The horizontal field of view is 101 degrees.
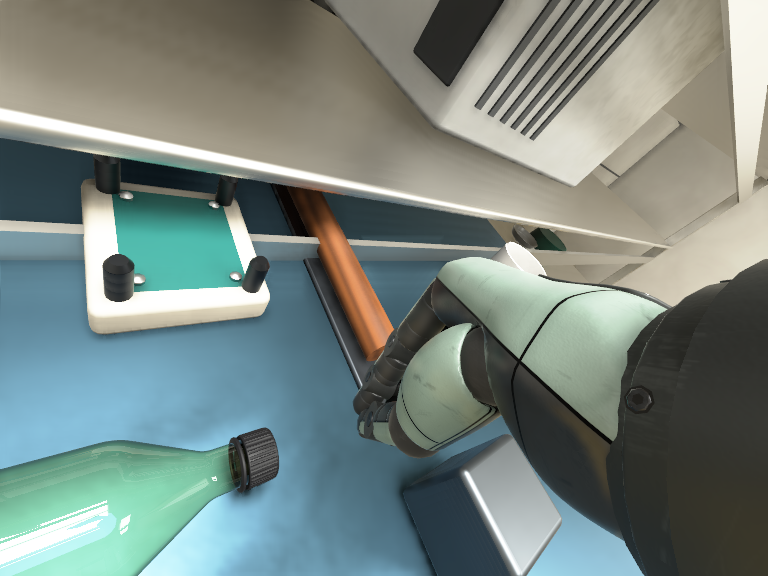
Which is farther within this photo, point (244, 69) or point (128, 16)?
point (244, 69)

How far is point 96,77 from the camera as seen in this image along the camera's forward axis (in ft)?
0.718

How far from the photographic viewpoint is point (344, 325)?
0.350 m

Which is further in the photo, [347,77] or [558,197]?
[558,197]

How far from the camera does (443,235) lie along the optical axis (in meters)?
0.631

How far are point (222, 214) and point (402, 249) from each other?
0.243m

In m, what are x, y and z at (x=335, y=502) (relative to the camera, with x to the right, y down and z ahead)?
(-0.037, 0.164, 0.244)

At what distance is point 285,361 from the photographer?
29.4cm

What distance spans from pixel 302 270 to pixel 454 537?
0.942 feet

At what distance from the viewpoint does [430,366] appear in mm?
93

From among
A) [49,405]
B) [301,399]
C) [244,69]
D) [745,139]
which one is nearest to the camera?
[49,405]

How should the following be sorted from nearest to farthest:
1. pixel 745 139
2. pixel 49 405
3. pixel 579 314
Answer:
1. pixel 579 314
2. pixel 49 405
3. pixel 745 139

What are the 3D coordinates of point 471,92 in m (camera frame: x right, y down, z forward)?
(0.134, -0.300, 0.489)

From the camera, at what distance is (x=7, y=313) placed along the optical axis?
0.212 m

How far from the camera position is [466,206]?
17.66 inches

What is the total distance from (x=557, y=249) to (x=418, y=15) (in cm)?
170.8

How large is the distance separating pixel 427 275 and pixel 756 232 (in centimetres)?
275.8

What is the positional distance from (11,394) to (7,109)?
0.161 meters

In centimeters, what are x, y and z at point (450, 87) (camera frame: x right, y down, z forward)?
(10.1, -30.5, 48.6)

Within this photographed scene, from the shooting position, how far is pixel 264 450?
0.644ft

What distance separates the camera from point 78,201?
0.286 m

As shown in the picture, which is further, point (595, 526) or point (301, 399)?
point (595, 526)

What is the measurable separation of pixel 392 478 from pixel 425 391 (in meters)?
0.228
